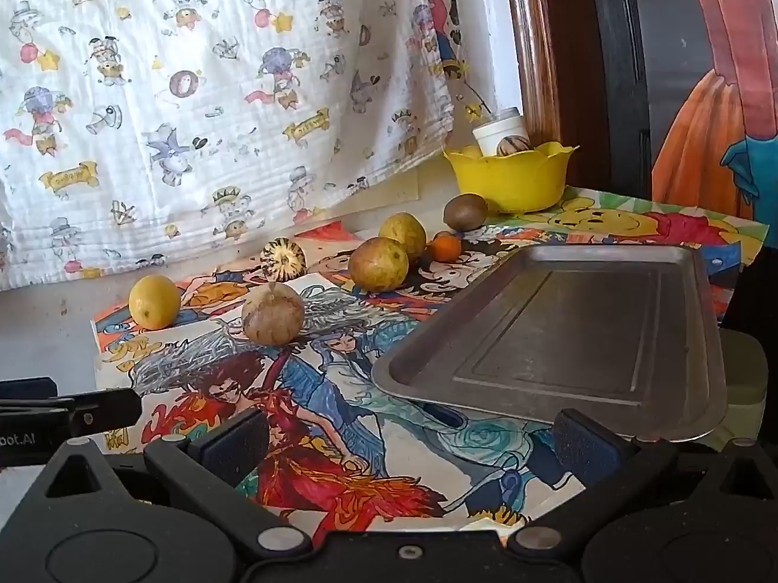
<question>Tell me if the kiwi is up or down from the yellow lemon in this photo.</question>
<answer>up</answer>
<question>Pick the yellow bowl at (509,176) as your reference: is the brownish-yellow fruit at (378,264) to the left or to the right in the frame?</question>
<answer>left</answer>
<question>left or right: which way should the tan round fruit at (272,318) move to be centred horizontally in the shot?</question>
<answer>right</answer>
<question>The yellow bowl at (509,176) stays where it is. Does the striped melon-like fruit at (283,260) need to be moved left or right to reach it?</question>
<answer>right</answer>
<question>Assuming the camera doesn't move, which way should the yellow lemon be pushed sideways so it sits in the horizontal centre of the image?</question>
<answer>right</answer>
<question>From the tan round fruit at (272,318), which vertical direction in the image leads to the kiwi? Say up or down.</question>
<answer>up</answer>
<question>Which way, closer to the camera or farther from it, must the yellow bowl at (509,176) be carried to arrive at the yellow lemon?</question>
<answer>closer</answer>
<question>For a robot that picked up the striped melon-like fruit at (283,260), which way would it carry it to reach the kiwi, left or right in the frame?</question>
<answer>right</answer>
